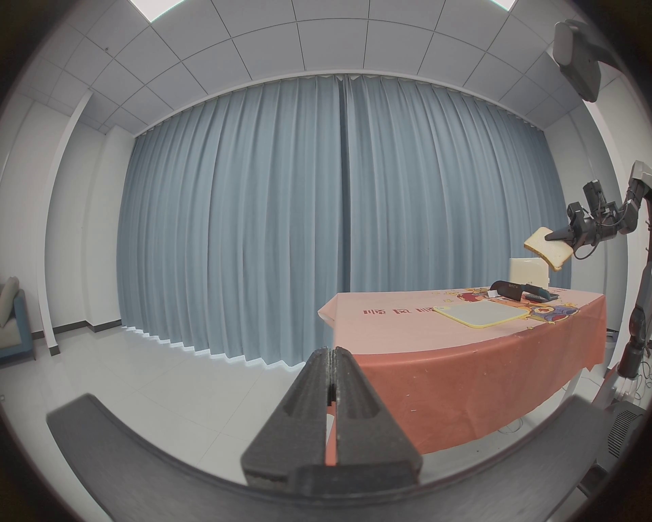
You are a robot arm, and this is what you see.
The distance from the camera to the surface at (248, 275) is 136 centimetres.
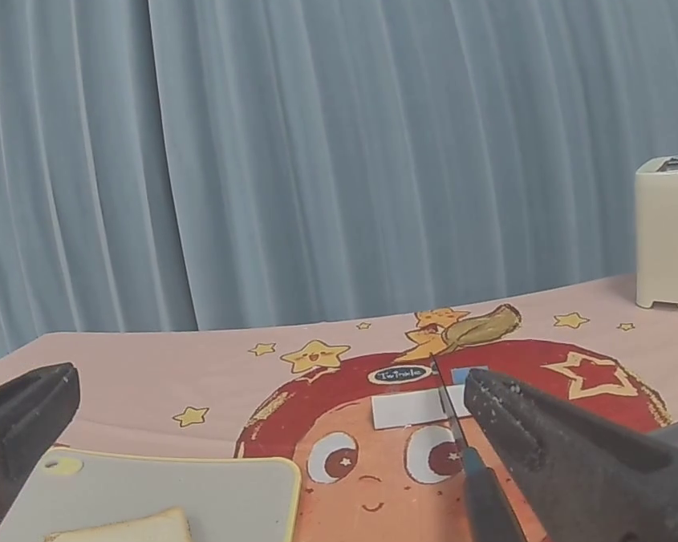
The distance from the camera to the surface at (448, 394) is 36 centimetres.
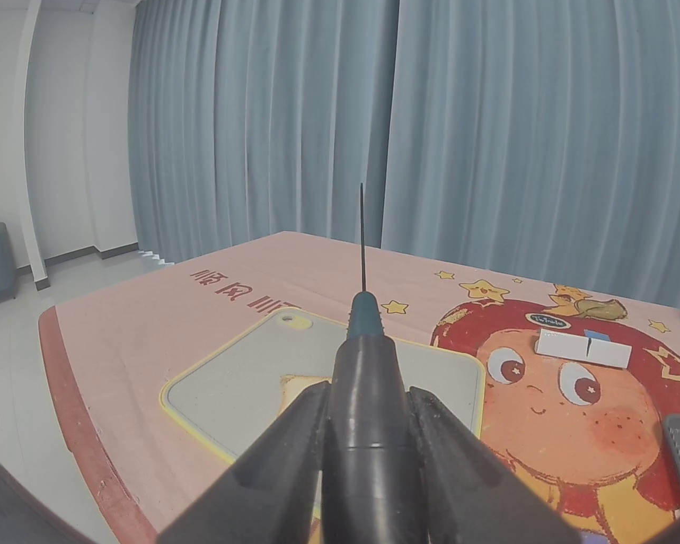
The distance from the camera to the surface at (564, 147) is 65 centimetres.
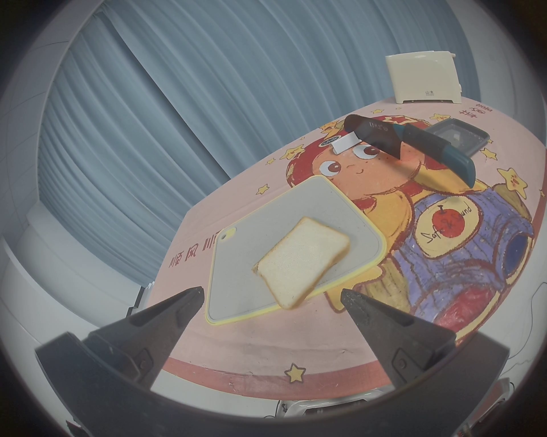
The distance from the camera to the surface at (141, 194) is 105 centimetres.
